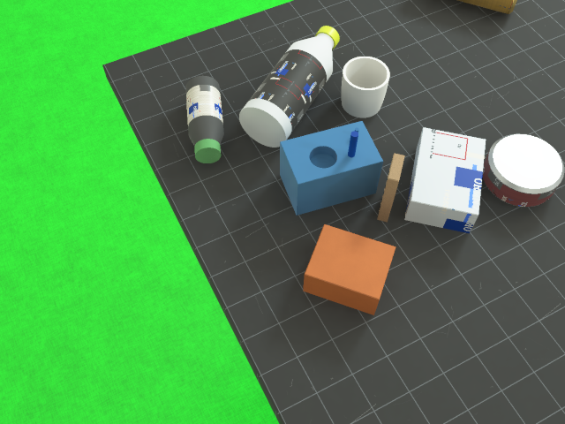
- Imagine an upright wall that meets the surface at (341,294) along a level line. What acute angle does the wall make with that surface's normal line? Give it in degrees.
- 90°.
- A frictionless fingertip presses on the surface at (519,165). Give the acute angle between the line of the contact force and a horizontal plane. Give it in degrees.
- 90°.
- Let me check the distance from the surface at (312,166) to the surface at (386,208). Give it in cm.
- 9 centimetres.
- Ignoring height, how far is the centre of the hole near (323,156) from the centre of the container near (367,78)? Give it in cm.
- 15 centimetres.
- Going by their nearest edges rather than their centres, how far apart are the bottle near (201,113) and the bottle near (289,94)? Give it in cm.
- 2 centimetres.
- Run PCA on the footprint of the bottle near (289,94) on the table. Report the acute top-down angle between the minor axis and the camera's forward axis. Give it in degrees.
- 62°.
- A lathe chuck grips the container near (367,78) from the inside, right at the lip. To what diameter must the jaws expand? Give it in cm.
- 5 centimetres.
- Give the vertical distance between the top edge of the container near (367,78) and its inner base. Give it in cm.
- 5 centimetres.
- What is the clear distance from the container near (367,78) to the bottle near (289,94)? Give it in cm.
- 2 centimetres.
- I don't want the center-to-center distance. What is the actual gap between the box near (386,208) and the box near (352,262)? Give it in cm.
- 5 centimetres.
